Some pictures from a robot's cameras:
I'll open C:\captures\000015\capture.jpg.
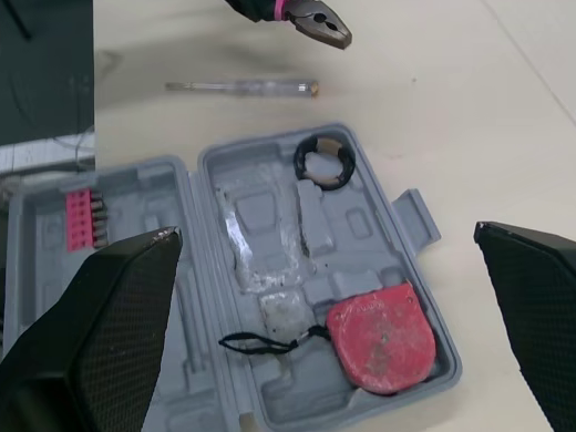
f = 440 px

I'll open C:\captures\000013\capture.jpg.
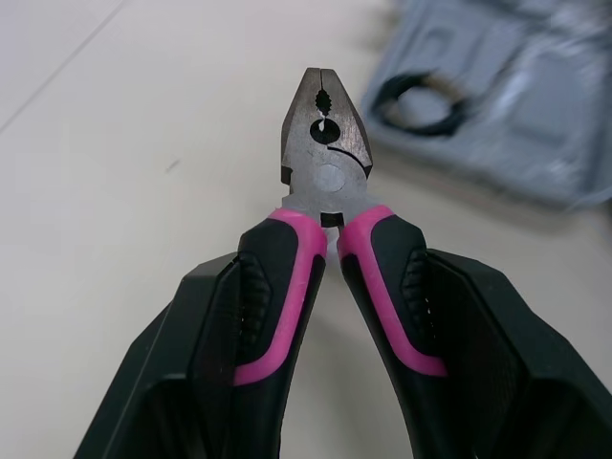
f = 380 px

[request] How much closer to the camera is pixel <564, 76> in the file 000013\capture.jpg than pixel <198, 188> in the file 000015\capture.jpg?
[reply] 115 mm
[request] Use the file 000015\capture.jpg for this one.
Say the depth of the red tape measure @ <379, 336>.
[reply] 264 mm
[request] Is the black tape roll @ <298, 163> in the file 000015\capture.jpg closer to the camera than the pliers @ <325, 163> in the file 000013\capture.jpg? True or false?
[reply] false
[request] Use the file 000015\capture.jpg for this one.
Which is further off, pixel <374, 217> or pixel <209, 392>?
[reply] pixel <374, 217>
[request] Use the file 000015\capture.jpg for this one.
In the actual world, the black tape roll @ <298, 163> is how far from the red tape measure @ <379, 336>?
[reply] 135 mm
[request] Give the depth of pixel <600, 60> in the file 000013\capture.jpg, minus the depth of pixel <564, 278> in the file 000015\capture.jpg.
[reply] 124 mm
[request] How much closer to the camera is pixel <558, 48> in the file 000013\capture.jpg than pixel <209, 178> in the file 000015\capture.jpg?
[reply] 119 mm
